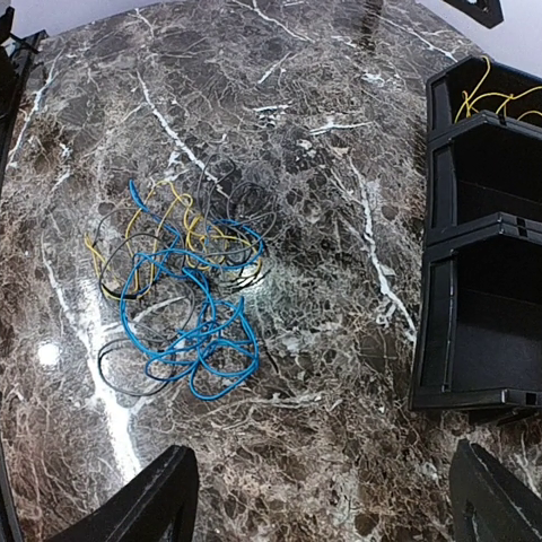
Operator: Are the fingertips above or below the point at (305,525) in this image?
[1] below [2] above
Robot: 2
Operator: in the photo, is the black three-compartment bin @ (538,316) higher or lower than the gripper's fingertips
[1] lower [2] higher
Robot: 2
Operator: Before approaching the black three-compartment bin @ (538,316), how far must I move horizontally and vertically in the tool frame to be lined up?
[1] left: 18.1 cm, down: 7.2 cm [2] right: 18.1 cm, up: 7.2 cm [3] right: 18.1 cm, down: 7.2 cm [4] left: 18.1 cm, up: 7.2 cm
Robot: 3
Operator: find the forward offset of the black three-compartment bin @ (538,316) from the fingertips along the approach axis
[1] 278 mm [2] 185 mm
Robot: 2
